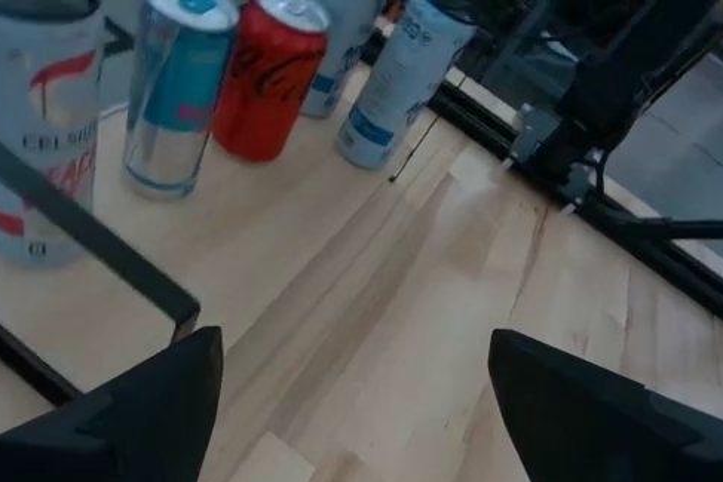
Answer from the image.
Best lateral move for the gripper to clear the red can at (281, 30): right.
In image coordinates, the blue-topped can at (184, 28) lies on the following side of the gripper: left.
